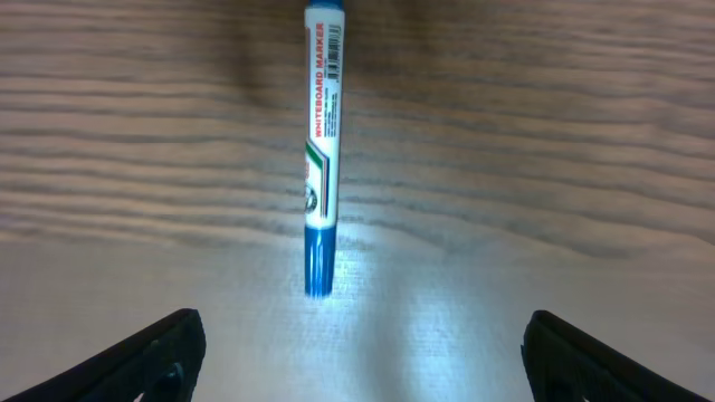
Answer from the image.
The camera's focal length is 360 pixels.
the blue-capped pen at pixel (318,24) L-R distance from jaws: 1.5 centimetres to the left
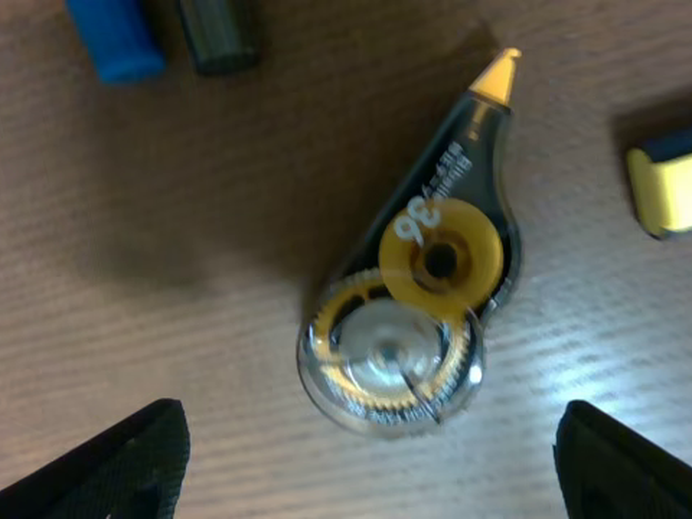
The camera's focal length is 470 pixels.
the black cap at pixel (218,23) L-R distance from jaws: 3.0 centimetres to the left
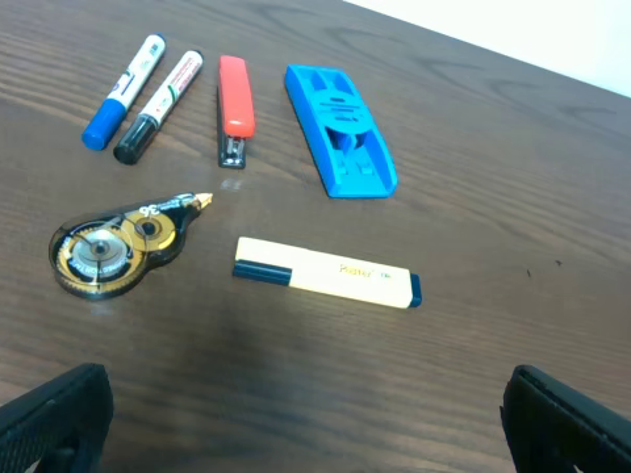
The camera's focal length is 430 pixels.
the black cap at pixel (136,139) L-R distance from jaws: 10.9 centimetres to the left
